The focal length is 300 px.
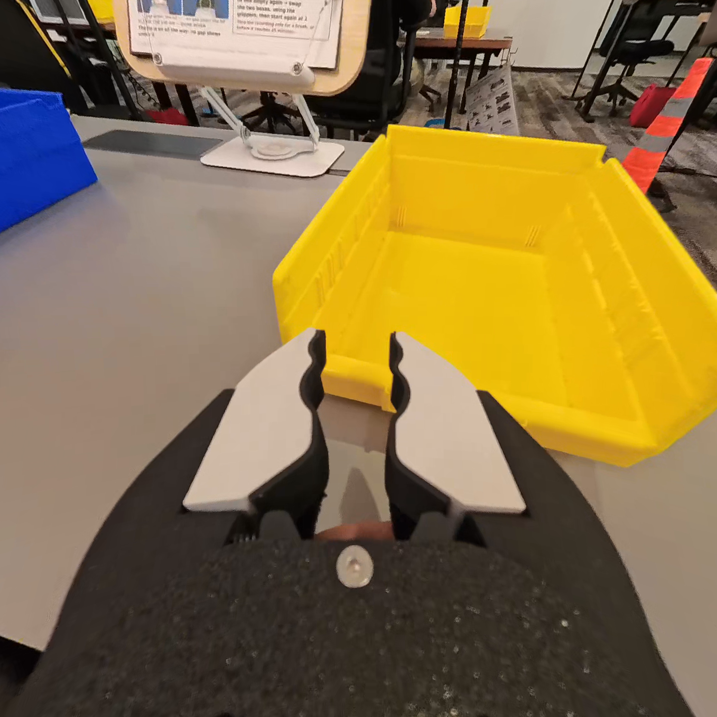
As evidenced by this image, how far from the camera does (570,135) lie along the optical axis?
111.29 inches

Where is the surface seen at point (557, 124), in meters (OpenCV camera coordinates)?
(2.010, -2.360, 3.035)

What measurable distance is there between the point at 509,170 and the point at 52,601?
475 millimetres

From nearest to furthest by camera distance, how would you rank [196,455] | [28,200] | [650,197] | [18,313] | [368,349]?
[196,455] → [368,349] → [18,313] → [28,200] → [650,197]

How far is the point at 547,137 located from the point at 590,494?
3.73m

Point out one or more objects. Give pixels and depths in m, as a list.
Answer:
- yellow bin [515, 359]: 0.251 m
- paper stand [271, 155]: 0.525 m

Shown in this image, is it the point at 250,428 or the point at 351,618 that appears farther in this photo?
the point at 250,428

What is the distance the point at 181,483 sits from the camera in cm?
6.5

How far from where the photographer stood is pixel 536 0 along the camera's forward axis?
12.848 ft

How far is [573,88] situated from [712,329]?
6006 millimetres

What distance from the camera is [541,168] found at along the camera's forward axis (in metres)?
0.31

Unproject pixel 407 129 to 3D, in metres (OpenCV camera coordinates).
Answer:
(0.052, -0.240, 0.316)

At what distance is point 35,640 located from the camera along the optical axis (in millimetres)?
141

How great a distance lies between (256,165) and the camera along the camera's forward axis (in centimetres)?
50.8

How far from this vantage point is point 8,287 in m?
0.30

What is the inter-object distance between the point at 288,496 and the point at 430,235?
0.37 m

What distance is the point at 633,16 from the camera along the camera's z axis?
2722 millimetres

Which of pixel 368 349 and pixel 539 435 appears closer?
pixel 539 435
